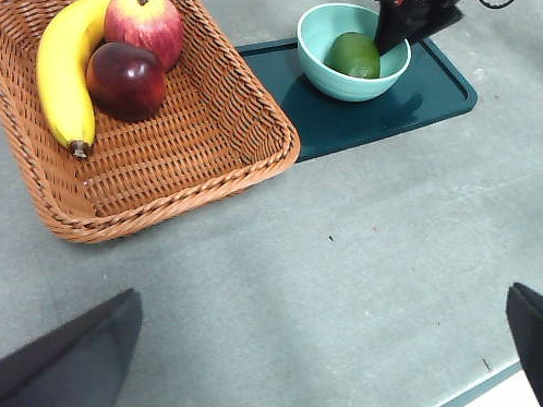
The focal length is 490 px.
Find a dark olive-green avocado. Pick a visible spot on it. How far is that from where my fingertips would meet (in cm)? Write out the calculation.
Where the fingertips would meet: pixel (330, 299), depth ≈ 12.3 cm
Dark olive-green avocado: pixel (353, 54), depth ≈ 50.8 cm
Ahead = object depth - fingertip depth = 50.8 - 12.3 = 38.5 cm
Right of the fingertips ≈ 2.7 cm
Down from the fingertips ≈ -16.0 cm
Distance = √(ahead² + right² + down²) = √(38.5² + 2.7² + (-16.0)²) = 41.8 cm
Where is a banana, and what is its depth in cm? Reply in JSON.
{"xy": [60, 71], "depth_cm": 40.7}
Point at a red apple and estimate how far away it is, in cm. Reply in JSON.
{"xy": [142, 16], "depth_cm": 43.0}
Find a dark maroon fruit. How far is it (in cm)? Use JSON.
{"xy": [125, 81], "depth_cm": 40.6}
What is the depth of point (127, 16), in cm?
42.8
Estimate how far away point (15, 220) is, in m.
0.377
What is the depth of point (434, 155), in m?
0.515
